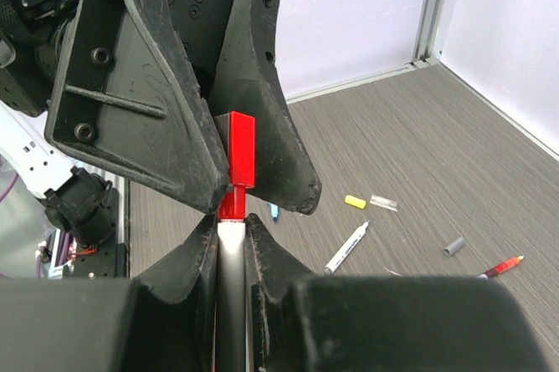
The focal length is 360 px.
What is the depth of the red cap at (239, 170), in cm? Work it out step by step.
Real size ≈ 3.4 cm
Edges: (234, 219), (246, 115)
Apparent size = √((246 − 234)² + (219 − 115)²) = 105 px
Distance = focal length × real size / apparent size = 360 × 3.4 / 105 = 11.7 cm
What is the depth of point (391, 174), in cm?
61.1
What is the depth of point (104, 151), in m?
0.134
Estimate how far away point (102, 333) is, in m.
0.033
